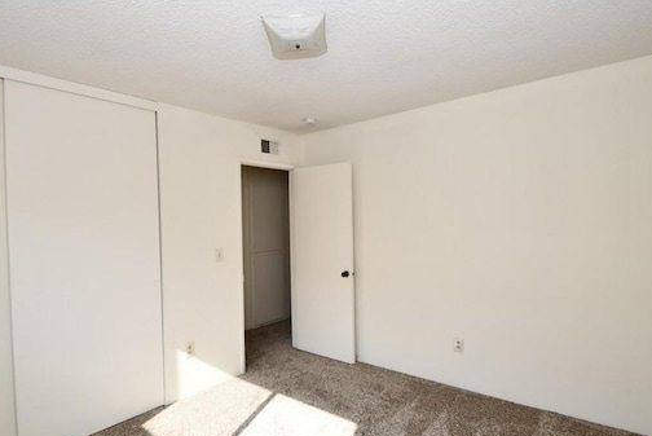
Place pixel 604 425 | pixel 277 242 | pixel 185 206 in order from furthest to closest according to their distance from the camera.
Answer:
pixel 277 242 > pixel 185 206 > pixel 604 425

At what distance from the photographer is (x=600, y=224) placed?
216cm

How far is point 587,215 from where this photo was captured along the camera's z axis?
2206 millimetres

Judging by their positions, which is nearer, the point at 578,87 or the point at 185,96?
the point at 578,87

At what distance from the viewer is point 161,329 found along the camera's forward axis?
2.71m

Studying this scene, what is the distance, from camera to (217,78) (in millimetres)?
2323

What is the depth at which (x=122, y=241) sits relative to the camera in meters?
2.54

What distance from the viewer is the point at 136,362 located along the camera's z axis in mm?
2577

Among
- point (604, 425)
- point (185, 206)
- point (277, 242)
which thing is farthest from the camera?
point (277, 242)

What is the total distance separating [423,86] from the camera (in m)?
2.48

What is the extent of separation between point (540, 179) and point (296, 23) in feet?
6.20

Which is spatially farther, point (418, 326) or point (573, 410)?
point (418, 326)

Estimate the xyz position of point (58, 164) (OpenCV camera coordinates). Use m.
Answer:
(-1.69, -0.33, 2.31)

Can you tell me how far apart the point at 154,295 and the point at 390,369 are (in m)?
2.11

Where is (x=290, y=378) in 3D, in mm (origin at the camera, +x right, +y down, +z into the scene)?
(-309, 1416, 3024)

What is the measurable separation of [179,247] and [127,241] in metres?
0.38

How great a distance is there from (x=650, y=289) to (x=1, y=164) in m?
3.90

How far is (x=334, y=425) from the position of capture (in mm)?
2294

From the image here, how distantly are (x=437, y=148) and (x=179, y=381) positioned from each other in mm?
2817

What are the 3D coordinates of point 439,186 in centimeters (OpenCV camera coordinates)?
(94, -25, 287)

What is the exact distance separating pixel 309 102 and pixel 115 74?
1298mm

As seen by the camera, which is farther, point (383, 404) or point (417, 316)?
point (417, 316)

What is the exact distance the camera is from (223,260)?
3140 millimetres
